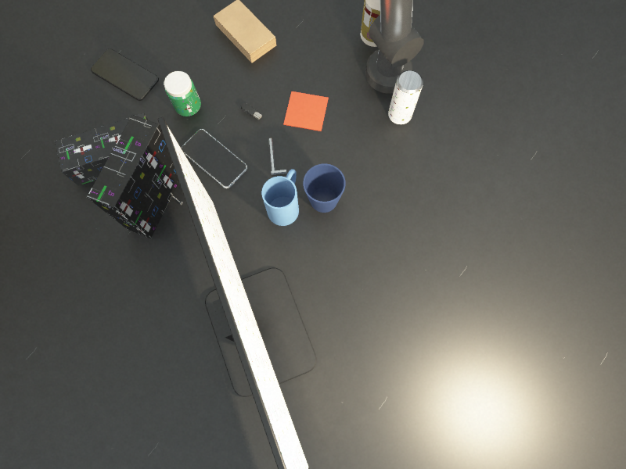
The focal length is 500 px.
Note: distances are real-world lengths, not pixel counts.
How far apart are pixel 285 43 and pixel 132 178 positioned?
1.727 ft

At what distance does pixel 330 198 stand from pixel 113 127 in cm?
47.7

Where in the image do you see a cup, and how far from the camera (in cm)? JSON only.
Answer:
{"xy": [324, 187], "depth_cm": 106.7}

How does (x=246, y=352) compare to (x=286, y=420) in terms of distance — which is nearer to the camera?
(x=246, y=352)

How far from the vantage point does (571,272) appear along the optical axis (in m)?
1.015

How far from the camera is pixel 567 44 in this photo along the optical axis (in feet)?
3.833

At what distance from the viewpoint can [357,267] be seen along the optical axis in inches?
40.26

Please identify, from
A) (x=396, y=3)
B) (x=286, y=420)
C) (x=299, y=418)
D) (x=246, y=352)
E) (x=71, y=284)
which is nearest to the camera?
(x=246, y=352)

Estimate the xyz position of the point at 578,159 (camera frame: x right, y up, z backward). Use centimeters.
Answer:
(57.9, 16.3, -108.5)

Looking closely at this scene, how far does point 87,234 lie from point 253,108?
1.480 feet

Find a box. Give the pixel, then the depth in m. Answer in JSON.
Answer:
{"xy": [137, 178], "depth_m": 0.898}

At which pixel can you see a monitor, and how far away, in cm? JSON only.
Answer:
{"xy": [267, 310], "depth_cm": 99.0}

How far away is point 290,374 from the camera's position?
955 mm

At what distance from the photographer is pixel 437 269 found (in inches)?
40.15

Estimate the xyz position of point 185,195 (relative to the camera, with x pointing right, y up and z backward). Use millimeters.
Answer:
(-165, 51, -640)

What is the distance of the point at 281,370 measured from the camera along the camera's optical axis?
95.7 cm

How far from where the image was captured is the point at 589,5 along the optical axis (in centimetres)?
119.8

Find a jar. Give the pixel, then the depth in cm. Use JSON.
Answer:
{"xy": [182, 93], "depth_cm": 104.0}

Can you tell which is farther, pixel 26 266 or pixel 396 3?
pixel 26 266

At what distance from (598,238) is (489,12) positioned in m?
0.590

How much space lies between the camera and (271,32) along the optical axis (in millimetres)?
1149
